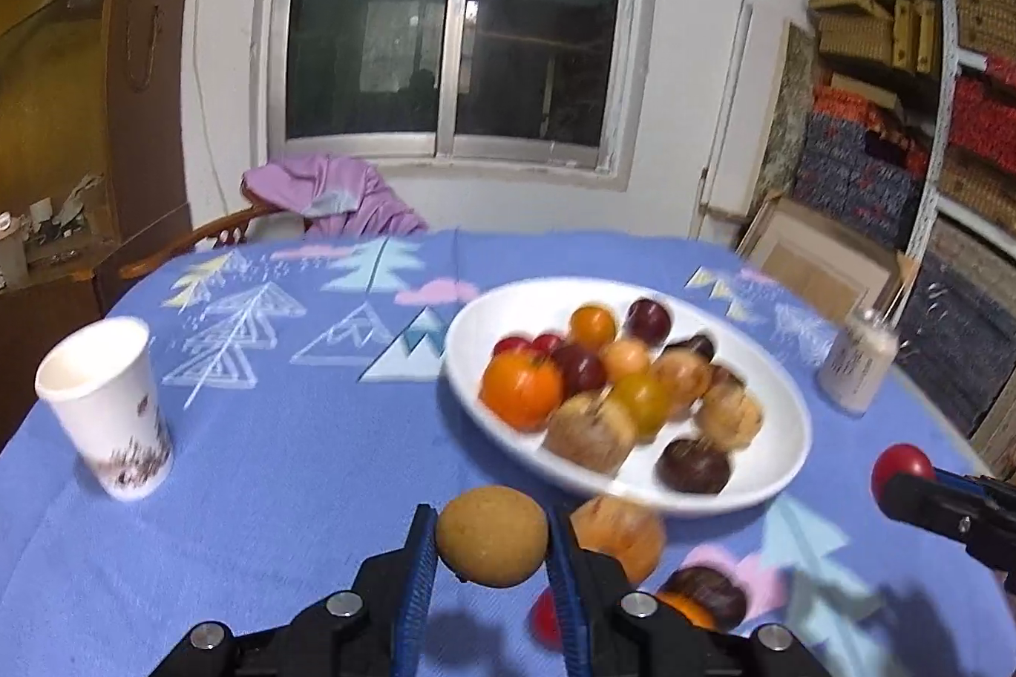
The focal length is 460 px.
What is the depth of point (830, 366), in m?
0.34
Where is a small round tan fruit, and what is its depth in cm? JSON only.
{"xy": [490, 535], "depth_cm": 10.7}
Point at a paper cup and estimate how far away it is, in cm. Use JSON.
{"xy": [107, 438], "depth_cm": 17.2}
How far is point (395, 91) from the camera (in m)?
1.15
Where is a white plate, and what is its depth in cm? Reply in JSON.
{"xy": [531, 307], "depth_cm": 36.4}
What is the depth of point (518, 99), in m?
1.21
